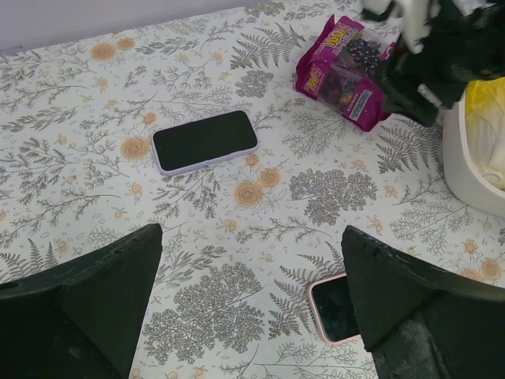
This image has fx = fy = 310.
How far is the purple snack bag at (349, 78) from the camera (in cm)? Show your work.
Real span ≈ 13.2 cm
Opposite edges: (333, 107), (376, 34)
Span in pixels = √((376 - 333)² + (107 - 34)²) = 85 px
Depth = focal length · real span / span in pixels = 310 · 13.2 / 85 = 48.1 cm
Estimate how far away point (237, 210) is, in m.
0.429
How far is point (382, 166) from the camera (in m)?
0.472
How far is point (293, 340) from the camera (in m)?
0.371
